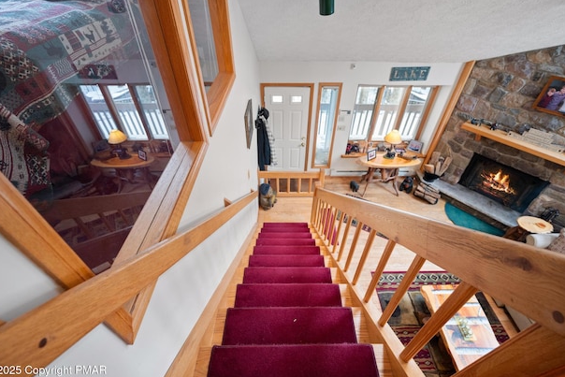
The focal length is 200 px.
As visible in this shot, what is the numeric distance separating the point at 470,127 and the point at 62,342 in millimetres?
4836

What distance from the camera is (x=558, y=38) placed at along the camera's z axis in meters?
2.34

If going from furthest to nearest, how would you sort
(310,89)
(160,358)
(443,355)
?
(310,89) > (443,355) > (160,358)

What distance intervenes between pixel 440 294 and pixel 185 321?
8.04ft

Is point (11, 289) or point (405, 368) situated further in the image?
point (405, 368)

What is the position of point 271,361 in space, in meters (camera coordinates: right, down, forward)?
(-0.04, 0.73, 0.85)

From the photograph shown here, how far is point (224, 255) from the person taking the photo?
5.15 feet

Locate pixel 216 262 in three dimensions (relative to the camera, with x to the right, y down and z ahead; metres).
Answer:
(-0.44, 0.50, 1.37)

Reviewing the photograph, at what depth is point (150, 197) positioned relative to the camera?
0.81m

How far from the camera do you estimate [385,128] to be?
426cm

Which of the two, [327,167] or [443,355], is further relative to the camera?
[327,167]

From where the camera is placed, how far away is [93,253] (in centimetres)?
73

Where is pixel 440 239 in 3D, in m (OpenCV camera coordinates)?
(0.46, 0.15, 0.57)

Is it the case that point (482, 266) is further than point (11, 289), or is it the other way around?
point (482, 266)

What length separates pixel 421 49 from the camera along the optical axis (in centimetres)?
289

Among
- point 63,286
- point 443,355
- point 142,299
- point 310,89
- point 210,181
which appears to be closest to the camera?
point 63,286

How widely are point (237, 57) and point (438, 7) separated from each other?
6.26 ft

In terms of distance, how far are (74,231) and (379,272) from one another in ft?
4.04

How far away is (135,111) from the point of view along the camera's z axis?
47.8 inches

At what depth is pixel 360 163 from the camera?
153 inches

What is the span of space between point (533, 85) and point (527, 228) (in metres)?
2.03

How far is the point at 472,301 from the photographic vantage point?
2026mm

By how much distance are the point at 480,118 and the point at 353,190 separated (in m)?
2.42
